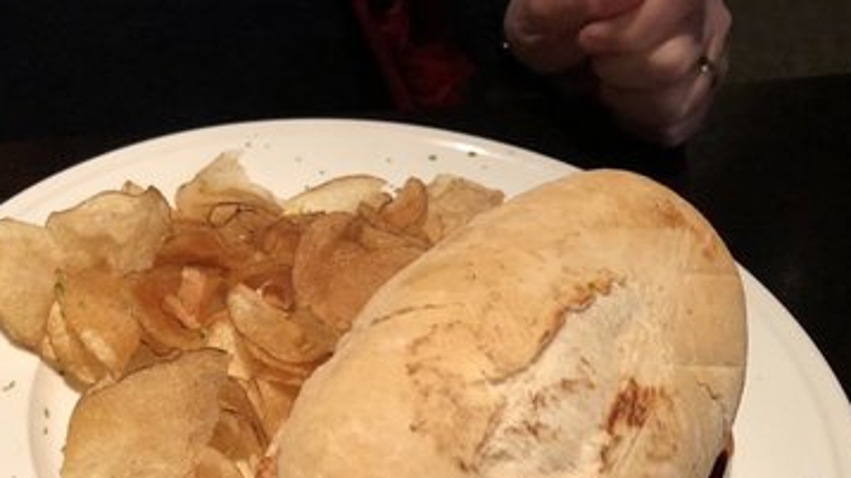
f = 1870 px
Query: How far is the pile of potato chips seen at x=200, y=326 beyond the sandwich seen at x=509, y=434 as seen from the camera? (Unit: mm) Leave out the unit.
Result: 123
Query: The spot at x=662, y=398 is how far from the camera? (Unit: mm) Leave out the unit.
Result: 504
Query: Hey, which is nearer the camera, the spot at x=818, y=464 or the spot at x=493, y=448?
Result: spot at x=493, y=448
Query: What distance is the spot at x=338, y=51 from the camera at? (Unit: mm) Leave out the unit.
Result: 803
